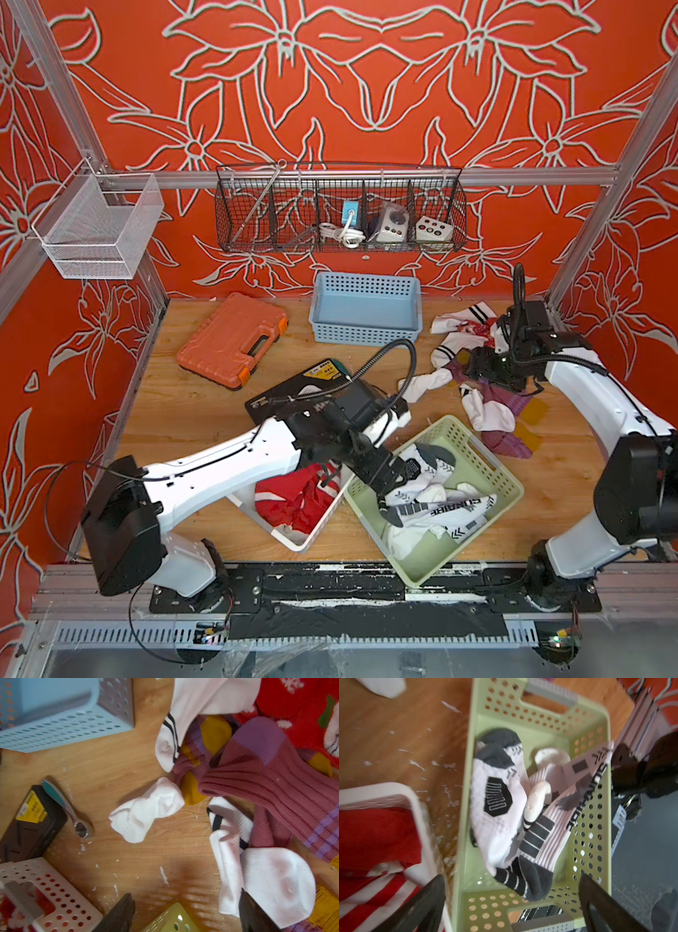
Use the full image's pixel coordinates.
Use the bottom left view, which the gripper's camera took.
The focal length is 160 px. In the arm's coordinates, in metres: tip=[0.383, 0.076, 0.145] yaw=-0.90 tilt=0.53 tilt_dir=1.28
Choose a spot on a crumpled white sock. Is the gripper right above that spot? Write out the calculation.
Crumpled white sock: at (145, 814)
Spot straight below the gripper: (215, 852)
Offset right in the image ~ -0.103 m
Offset up in the image ~ 0.044 m
Image right, in the arm's axes = (cos(yaw), sin(yaw)) = (cos(-0.90), sin(-0.90)) = (0.622, -0.783)
Image up, in the arm's axes = (-sin(yaw), cos(yaw)) = (0.783, 0.622)
Move = offset right * image right + offset up * image up = -0.103 * (0.622, -0.783) + 0.044 * (0.783, 0.622) = (-0.030, 0.108) m
Goal = tip + move = (0.383, 0.076) + (-0.030, 0.108) = (0.353, 0.184) m
Distance to move = sqrt((-0.030)**2 + 0.108**2) = 0.112 m
Lined up (within 0.02 m)? 0.112 >= 0.02, so no
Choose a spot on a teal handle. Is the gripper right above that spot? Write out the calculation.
Teal handle: at (66, 807)
Spot straight below the gripper: (215, 852)
Offset right in the image ~ -0.287 m
Offset up in the image ~ 0.052 m
Image right, in the arm's axes = (cos(yaw), sin(yaw)) = (cos(-0.90), sin(-0.90)) = (0.622, -0.783)
Image up, in the arm's axes = (-sin(yaw), cos(yaw)) = (0.783, 0.622)
Move = offset right * image right + offset up * image up = -0.287 * (0.622, -0.783) + 0.052 * (0.783, 0.622) = (-0.138, 0.257) m
Goal = tip + move = (0.383, 0.076) + (-0.138, 0.257) = (0.245, 0.333) m
Distance to move = sqrt((-0.138)**2 + 0.257**2) = 0.292 m
Lined up (within 0.02 m)? 0.292 >= 0.02, so no
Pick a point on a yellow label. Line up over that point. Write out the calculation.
Yellow label: at (32, 809)
Spot straight below the gripper: (215, 852)
Offset right in the image ~ -0.353 m
Offset up in the image ~ 0.048 m
Image right, in the arm's axes = (cos(yaw), sin(yaw)) = (cos(-0.90), sin(-0.90)) = (0.622, -0.783)
Image up, in the arm's axes = (-sin(yaw), cos(yaw)) = (0.783, 0.622)
Move = offset right * image right + offset up * image up = -0.353 * (0.622, -0.783) + 0.048 * (0.783, 0.622) = (-0.182, 0.306) m
Goal = tip + move = (0.383, 0.076) + (-0.182, 0.306) = (0.201, 0.382) m
Distance to move = sqrt((-0.182)**2 + 0.306**2) = 0.356 m
Lined up already (within 0.02 m)? 0.356 >= 0.02, so no
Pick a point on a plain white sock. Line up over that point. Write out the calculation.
Plain white sock: at (279, 884)
Spot straight below the gripper: (215, 852)
Offset right in the image ~ 0.072 m
Offset up in the image ~ -0.024 m
Image right, in the arm's axes = (cos(yaw), sin(yaw)) = (cos(-0.90), sin(-0.90)) = (0.622, -0.783)
Image up, in the arm's axes = (-sin(yaw), cos(yaw)) = (0.783, 0.622)
Move = offset right * image right + offset up * image up = 0.072 * (0.622, -0.783) + (-0.024) * (0.783, 0.622) = (0.026, -0.071) m
Goal = tip + move = (0.383, 0.076) + (0.026, -0.071) = (0.409, 0.005) m
Distance to move = sqrt(0.026**2 + (-0.071)**2) = 0.076 m
Lined up already (within 0.02 m)? 0.076 >= 0.02, so no
